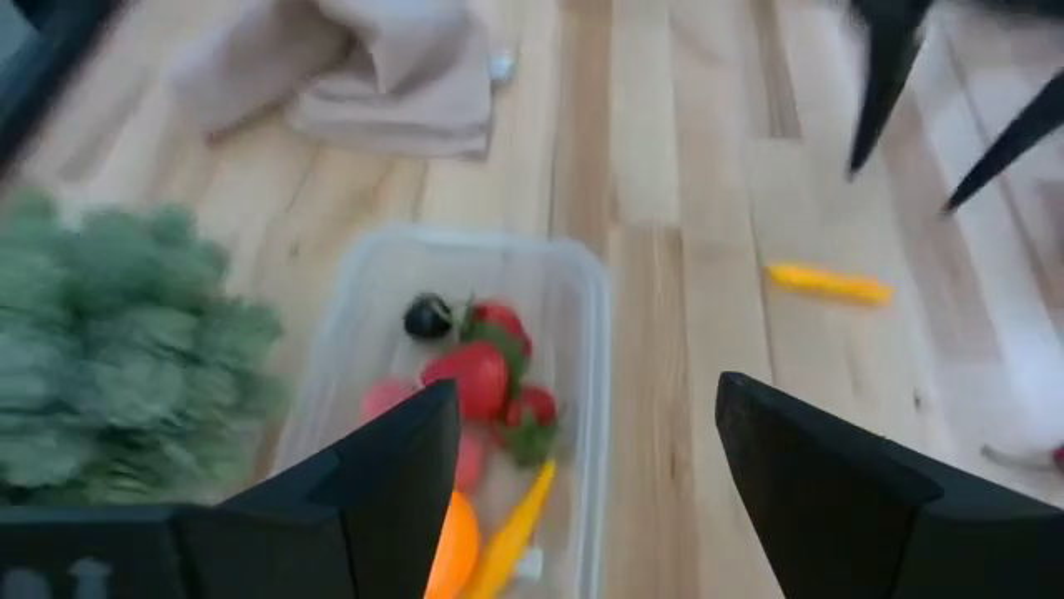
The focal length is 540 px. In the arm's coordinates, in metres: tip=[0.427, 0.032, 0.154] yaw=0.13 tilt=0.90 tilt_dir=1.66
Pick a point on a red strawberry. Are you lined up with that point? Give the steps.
Red strawberry: pixel (474, 365)
Where the gripper would land if lowered vertically: (543, 527)
Error right in the image ≈ -0.031 m
Error up in the image ≈ 0.056 m
Image right, in the arm's axes = (cos(yaw), sin(yaw)) = (cos(0.13), sin(0.13)) = (0.992, 0.130)
Image up, in the arm's axes = (-sin(yaw), cos(yaw)) = (-0.130, 0.992)
Move = error right * image right + error up * image up = -0.031 * (0.992, 0.130) + 0.056 * (-0.130, 0.992) = (-0.038, 0.052) m
New position = tip + move = (0.427, 0.032) + (-0.038, 0.052) = (0.389, 0.084) m
Distance to move = sqrt((-0.038)^2 + 0.052^2) = 0.064 m
Lined up (within 0.02 m)? 0.064 >= 0.02, so no
